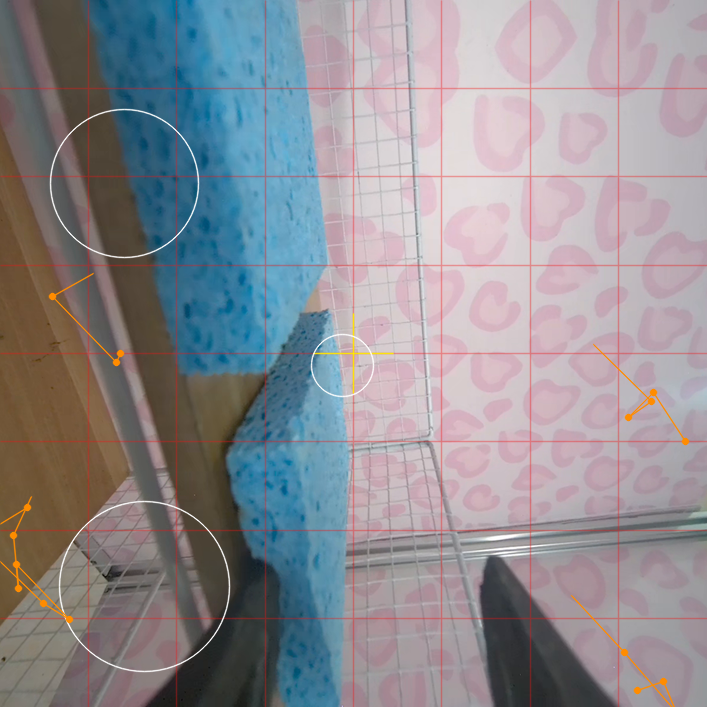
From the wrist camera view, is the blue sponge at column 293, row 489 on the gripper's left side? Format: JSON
{"answer": true}

